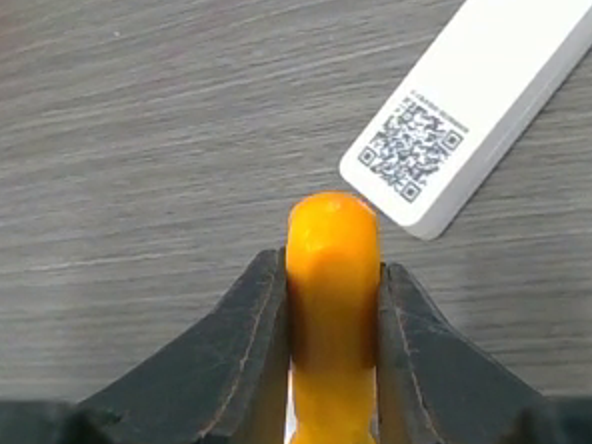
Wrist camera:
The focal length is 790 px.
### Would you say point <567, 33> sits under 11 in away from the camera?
yes

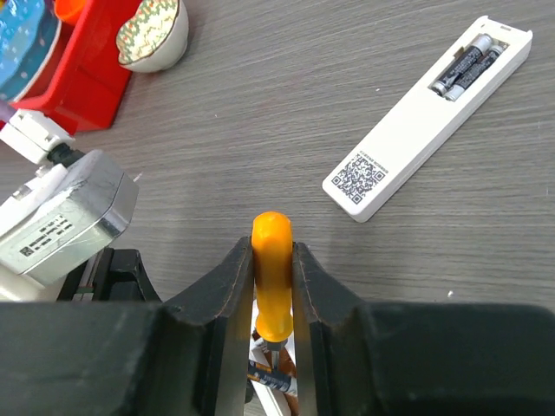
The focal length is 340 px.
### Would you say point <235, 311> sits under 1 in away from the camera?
no

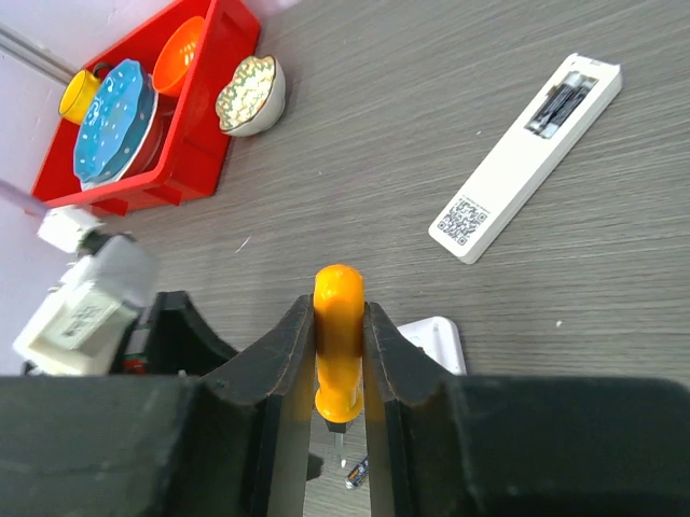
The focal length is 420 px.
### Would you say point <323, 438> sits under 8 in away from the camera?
no

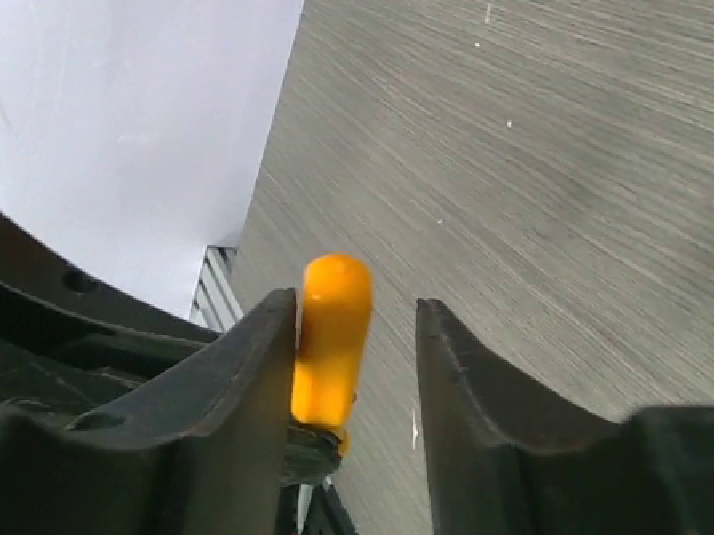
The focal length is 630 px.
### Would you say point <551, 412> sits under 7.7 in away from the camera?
yes

